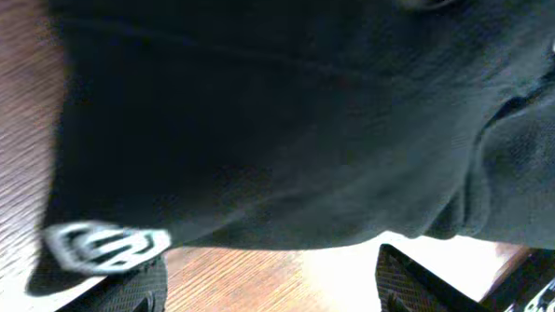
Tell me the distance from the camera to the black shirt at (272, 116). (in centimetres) Approximately 12.7cm.
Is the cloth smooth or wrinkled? Somewhat wrinkled
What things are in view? Dark cloth, wood-look surface, gripper tips
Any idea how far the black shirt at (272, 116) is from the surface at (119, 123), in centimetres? roughly 5.8cm
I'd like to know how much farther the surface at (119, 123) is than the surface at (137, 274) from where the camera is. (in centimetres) By about 2.4cm.
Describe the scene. A dark, nearly black piece of fabric, possibly a garment, is spread over a brown wood-look surface and fills most of the view. A whitish mark or print shows near its lower left corner. Dark gripper tips poke in along the bottom edge, and there is a bright patch of light at the lower right.
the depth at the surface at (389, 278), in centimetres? That's 8.6cm.
